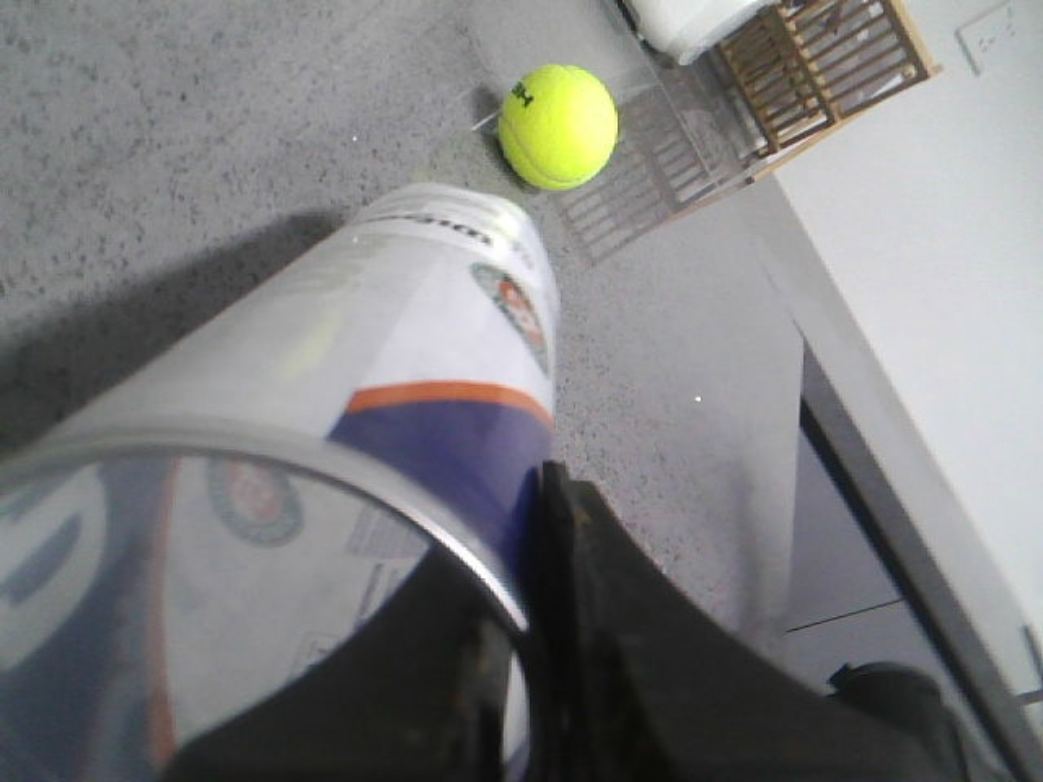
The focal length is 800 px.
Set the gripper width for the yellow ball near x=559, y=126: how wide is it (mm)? 65 mm
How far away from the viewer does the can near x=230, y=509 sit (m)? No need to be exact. 0.14 m
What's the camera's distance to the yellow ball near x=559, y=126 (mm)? 421 mm
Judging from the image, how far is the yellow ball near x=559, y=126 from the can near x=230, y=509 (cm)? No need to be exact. 32 cm
